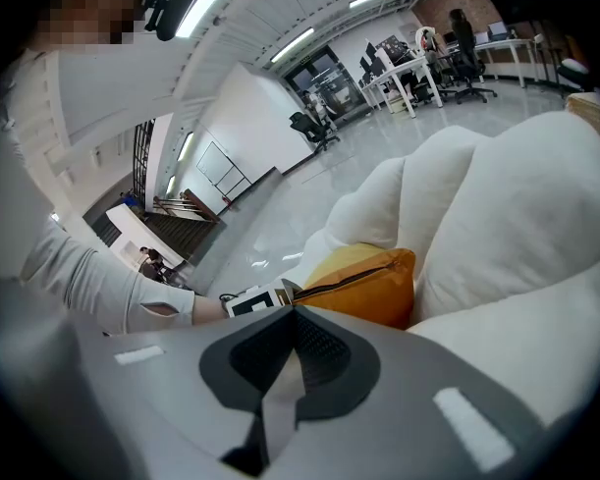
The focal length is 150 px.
- pixel (251, 304) ↔ pixel (385, 248) distance (inches): 16
- pixel (349, 223) distance from viewpoint (inches): 20
- pixel (296, 155) rearward offset from pixel (388, 214) (inches): 111
- pixel (286, 100)–pixel (388, 214) distance (inches): 168
- pixel (385, 248)/pixel (408, 183) closer to camera: pixel (408, 183)
- depth reading for pixel (286, 100) (inches): 113
- pixel (251, 304) distance from lens (inches): 6
